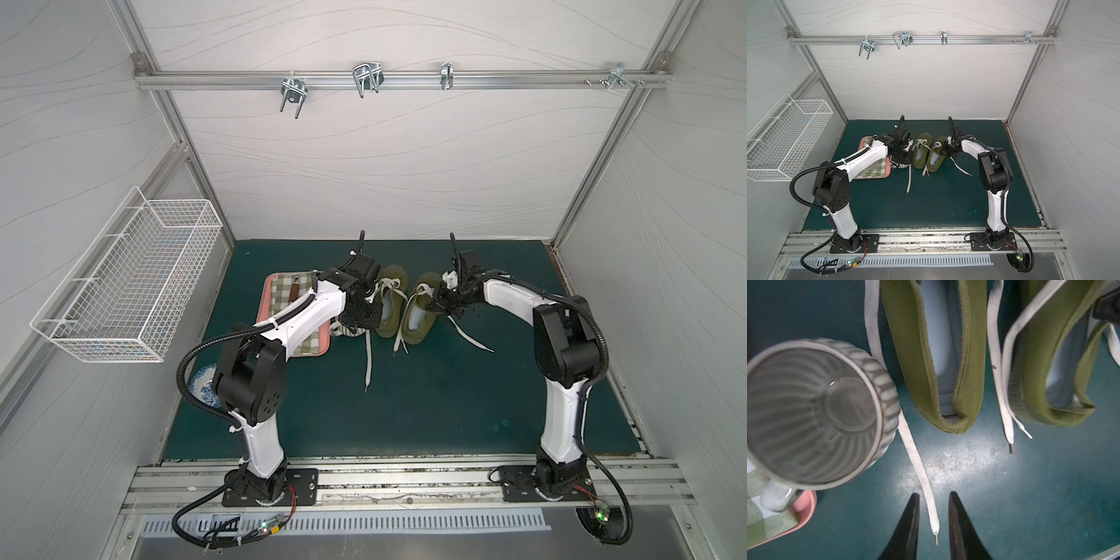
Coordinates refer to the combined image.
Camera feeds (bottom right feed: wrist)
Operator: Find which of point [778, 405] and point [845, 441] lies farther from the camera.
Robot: point [845, 441]
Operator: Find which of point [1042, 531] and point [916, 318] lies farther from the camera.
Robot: point [1042, 531]
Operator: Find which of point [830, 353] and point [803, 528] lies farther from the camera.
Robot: point [803, 528]
